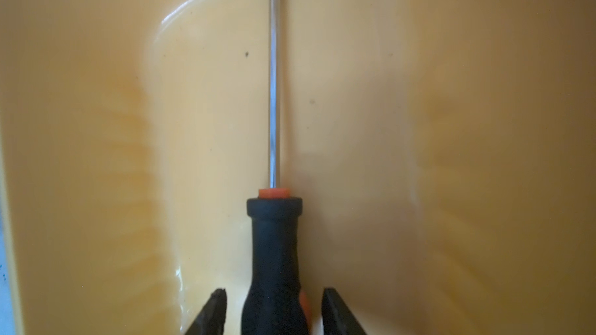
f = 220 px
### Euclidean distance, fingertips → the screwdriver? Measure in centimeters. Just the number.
1

